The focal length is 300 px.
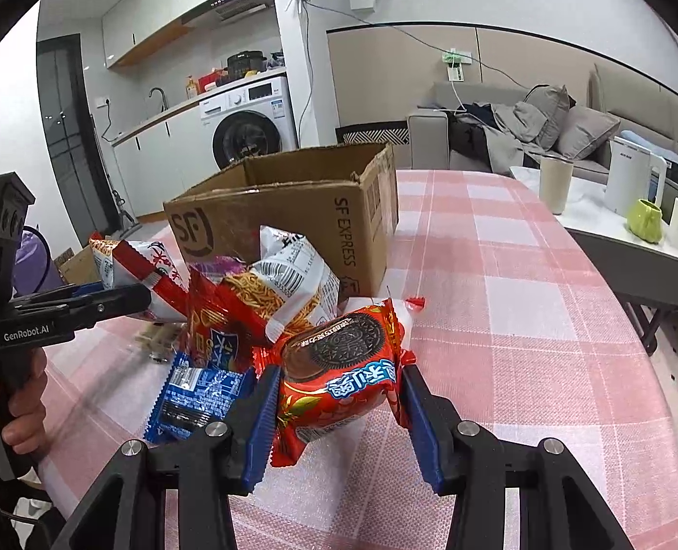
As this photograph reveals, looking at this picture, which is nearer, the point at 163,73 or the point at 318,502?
the point at 318,502

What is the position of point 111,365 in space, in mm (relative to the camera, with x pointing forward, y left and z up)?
(222, 227, -83)

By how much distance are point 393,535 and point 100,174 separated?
3174 mm

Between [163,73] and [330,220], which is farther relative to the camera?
[163,73]

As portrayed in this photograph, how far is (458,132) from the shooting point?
1.259m

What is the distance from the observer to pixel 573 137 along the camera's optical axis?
122.8 centimetres

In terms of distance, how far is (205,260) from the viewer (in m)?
0.281

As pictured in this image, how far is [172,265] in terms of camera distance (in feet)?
0.599

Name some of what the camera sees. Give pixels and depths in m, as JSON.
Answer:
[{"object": "box", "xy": [289, 212], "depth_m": 0.214}, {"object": "red cookie packet", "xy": [342, 365], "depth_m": 0.106}, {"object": "white bag", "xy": [133, 259], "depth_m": 0.160}, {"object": "blue packet", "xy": [192, 400], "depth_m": 0.150}, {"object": "counter", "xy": [520, 303], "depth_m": 0.225}]

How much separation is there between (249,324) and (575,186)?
1169 mm

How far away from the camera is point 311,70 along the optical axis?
1.483 metres

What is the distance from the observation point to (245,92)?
60.87 inches

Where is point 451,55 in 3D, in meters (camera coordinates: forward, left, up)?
(1.572, -0.778, 1.576)

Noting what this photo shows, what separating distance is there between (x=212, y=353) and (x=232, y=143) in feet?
6.534

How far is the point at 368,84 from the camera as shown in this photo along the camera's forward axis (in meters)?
1.908

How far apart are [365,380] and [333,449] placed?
7.8 cm

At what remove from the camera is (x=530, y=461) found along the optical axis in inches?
2.28

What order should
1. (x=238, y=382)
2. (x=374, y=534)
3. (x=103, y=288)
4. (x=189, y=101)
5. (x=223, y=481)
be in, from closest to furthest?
(x=223, y=481) < (x=374, y=534) < (x=238, y=382) < (x=103, y=288) < (x=189, y=101)
